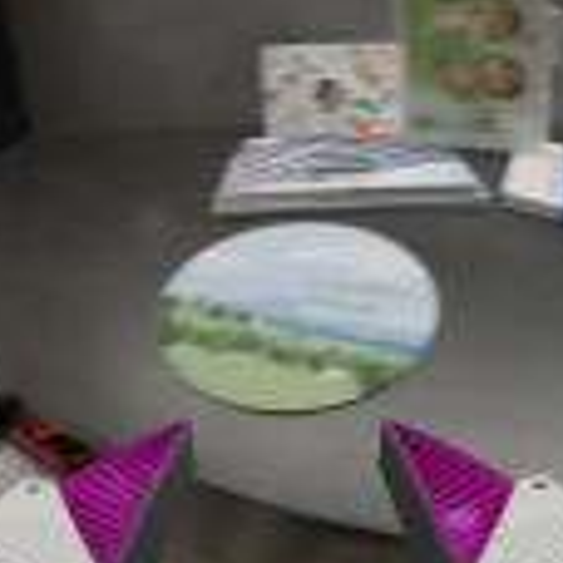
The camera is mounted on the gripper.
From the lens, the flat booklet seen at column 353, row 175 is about 50 centimeters away.
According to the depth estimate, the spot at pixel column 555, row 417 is 22 centimeters from the camera.
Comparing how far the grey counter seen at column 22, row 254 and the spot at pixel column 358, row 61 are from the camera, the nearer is the grey counter seen at column 22, row 254.
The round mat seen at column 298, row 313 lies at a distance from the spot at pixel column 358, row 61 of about 46 centimeters.
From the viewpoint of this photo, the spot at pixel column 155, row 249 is 43 centimeters away.
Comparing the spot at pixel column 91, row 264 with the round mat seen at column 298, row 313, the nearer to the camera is the round mat seen at column 298, row 313.
